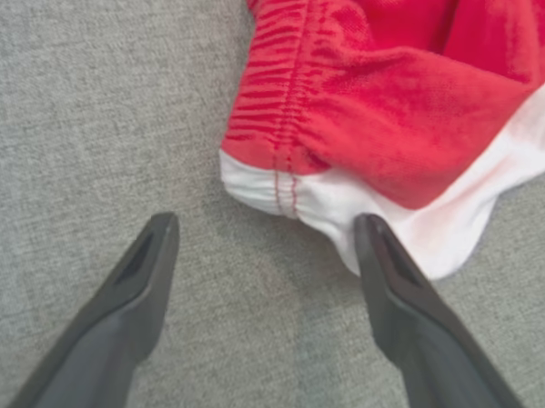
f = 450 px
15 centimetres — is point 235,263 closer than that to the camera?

Yes.

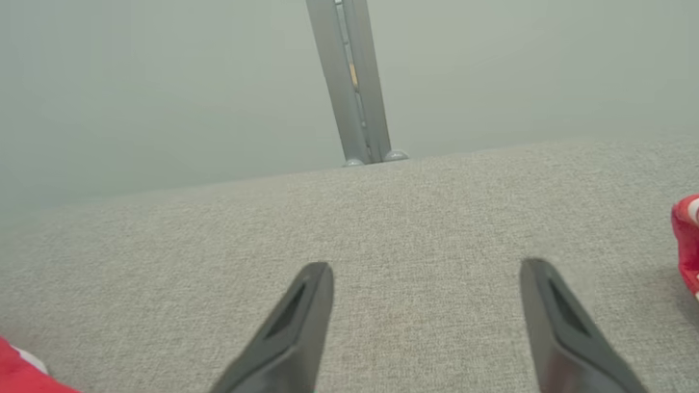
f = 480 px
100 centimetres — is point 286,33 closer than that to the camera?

Yes.

